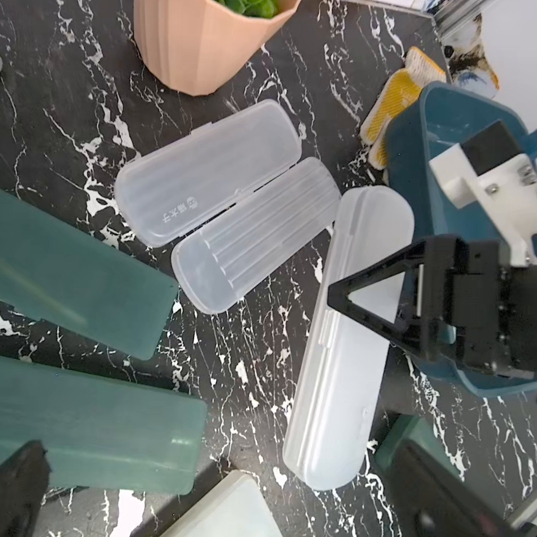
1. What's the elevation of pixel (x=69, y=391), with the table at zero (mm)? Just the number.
26
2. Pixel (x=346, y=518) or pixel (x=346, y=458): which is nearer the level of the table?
pixel (x=346, y=518)
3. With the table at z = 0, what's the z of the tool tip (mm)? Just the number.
222
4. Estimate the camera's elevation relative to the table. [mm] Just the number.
316
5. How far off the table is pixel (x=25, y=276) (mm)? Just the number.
25
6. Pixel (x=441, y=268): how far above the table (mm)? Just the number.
202
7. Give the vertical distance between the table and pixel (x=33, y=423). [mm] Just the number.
27
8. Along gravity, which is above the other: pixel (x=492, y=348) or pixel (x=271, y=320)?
pixel (x=492, y=348)
